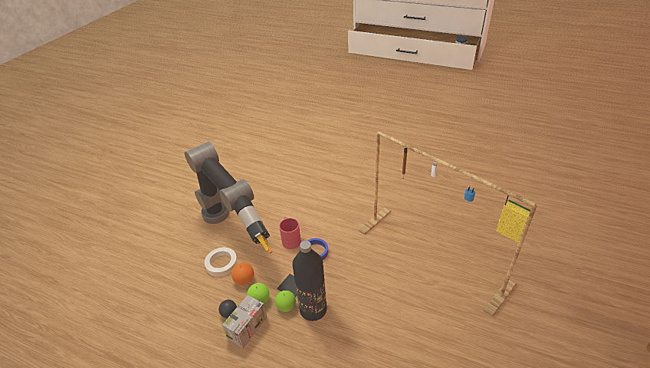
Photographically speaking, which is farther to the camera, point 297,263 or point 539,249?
point 539,249

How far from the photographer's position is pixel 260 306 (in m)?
1.306

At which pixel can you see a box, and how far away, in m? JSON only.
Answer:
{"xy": [244, 321], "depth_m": 1.269}

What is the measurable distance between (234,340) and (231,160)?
92.6 centimetres

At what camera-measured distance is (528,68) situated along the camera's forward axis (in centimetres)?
251.6

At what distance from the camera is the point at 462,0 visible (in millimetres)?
2417

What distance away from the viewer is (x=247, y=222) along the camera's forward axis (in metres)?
1.396

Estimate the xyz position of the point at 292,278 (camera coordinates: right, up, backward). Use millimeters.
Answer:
(-111, -323, -1470)

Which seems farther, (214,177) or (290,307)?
(214,177)

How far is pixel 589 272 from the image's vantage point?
4.697ft

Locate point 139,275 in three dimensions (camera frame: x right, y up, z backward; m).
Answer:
(-0.655, -0.323, -1.518)

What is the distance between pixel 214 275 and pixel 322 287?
44.1 centimetres

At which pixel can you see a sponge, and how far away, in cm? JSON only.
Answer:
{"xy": [513, 220], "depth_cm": 117.8}

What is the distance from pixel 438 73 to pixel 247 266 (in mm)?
1702

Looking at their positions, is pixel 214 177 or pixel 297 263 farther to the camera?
pixel 214 177

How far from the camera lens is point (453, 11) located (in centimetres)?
247.3

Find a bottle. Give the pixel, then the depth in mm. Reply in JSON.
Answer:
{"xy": [310, 283], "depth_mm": 1220}

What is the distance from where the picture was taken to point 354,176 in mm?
1863

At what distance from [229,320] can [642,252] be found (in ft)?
4.596

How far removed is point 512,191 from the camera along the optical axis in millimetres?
1744
